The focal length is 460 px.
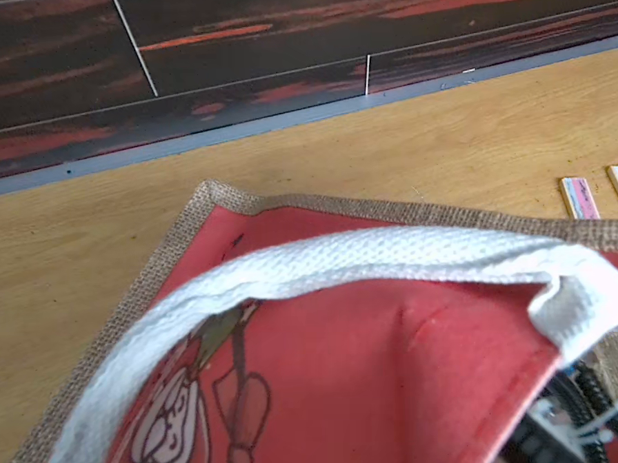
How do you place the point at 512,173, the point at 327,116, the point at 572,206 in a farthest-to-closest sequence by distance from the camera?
the point at 327,116, the point at 512,173, the point at 572,206

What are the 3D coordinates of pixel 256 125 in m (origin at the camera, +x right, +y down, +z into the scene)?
(-0.050, -0.109, 0.536)

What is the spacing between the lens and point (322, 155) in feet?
1.65

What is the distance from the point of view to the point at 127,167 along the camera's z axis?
1.668 feet

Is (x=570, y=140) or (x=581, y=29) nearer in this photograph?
(x=570, y=140)

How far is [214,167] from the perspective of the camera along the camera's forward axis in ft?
1.65

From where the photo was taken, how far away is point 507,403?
0.08 m

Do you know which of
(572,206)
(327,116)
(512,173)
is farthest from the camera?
(327,116)

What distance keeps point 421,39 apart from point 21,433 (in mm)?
496

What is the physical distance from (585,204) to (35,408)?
1.683ft

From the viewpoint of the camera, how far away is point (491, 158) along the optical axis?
0.49m

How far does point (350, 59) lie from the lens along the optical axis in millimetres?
517

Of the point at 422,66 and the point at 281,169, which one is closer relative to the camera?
the point at 281,169

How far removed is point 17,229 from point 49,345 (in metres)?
0.12

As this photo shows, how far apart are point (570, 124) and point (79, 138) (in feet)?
1.73

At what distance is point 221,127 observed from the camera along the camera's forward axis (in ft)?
1.78

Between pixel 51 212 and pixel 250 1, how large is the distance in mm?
256

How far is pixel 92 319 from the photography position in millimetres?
428

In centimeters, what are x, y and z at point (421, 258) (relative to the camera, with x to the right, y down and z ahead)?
(3.1, 0.7, 11.9)

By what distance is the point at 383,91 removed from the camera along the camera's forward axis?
0.56 m

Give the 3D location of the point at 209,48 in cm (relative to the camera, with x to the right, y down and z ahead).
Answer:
(-8.5, -15.9, 46.6)

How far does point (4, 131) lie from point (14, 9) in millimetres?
121

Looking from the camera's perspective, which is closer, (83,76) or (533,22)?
(83,76)
